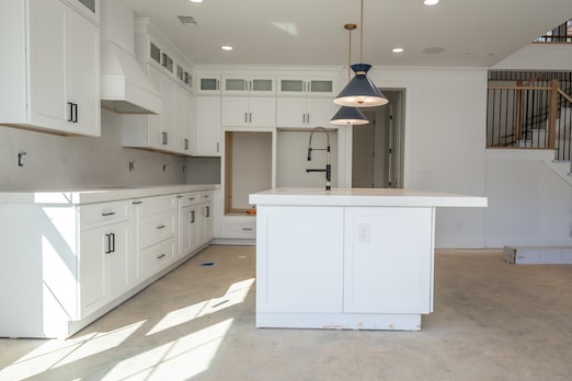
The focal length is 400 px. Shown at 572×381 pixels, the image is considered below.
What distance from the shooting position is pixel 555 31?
8376mm

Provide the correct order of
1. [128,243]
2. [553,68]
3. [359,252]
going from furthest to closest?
1. [553,68]
2. [128,243]
3. [359,252]

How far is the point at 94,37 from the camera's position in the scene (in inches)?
133

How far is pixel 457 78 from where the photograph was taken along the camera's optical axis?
5.89 meters

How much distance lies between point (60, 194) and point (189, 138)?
346 centimetres

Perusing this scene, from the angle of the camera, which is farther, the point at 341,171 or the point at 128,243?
the point at 341,171

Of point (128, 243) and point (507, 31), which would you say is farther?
point (507, 31)

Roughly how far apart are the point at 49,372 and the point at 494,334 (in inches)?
106

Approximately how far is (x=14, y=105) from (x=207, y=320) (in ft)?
6.23

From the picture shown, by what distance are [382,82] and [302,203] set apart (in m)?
4.02

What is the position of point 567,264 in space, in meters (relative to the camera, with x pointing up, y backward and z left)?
(-0.95, -4.85, -3.61)

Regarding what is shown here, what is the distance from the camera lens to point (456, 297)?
3.46 metres

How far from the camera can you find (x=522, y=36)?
4493 mm

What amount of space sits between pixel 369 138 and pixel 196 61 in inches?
168

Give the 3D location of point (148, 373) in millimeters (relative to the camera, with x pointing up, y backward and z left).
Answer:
(-963, -2104, 718)

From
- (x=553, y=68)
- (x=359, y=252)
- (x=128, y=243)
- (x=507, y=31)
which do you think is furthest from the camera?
(x=553, y=68)

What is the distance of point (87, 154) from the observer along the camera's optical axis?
3745 millimetres

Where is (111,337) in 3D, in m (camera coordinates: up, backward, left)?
(-0.95, -2.61, 1.13)

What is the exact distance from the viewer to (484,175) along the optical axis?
5915 mm

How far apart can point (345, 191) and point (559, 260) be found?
11.2ft

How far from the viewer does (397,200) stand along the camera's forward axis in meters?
2.54

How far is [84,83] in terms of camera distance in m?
3.23

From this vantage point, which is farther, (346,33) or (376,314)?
(346,33)
